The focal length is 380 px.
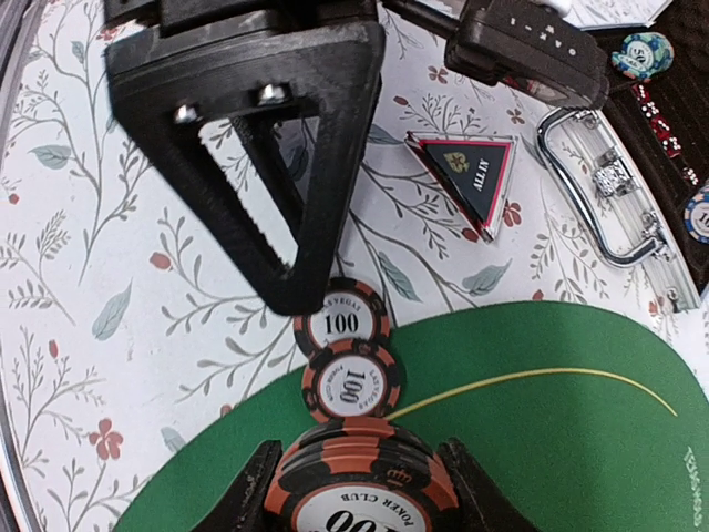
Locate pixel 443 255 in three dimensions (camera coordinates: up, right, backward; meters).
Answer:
(0.004, 0.042, -0.177)

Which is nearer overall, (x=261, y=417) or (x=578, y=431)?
(x=261, y=417)

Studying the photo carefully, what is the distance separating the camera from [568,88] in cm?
9.2

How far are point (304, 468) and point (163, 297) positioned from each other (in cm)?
11.8

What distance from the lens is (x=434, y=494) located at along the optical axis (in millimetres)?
61

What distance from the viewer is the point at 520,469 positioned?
0.15 meters

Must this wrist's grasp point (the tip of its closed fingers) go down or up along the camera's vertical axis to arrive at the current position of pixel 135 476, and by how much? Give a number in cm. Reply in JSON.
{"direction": "down", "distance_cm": 4.1}

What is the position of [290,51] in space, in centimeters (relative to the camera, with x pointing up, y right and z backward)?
(4.4, -1.3, -6.9)

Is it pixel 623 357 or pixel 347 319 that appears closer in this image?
pixel 347 319

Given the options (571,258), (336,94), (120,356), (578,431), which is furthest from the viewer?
(571,258)

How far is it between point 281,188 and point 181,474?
5.11 inches

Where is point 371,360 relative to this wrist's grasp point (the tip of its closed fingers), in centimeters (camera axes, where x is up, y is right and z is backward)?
(1.4, 0.5, -5.2)

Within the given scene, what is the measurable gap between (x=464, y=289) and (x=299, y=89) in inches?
5.07

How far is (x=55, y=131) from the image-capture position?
157mm

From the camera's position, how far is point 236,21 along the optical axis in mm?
66

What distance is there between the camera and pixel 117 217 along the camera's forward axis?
0.15 metres

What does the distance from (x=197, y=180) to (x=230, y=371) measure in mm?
91

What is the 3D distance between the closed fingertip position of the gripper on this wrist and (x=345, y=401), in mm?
51

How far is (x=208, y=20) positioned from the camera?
68 millimetres

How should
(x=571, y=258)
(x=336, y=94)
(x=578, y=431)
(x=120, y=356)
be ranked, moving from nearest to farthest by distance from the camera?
1. (x=336, y=94)
2. (x=120, y=356)
3. (x=578, y=431)
4. (x=571, y=258)

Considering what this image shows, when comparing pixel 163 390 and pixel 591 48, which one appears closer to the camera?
pixel 591 48

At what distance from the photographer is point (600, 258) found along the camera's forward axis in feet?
0.64

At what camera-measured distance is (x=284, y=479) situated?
0.06 meters

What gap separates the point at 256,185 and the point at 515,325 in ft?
0.46

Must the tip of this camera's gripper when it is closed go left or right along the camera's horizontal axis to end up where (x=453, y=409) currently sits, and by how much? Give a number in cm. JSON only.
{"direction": "right", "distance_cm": 4.2}

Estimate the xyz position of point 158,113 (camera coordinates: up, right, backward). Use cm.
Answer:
(3.5, -4.6, -7.5)

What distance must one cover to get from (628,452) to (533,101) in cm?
23.1
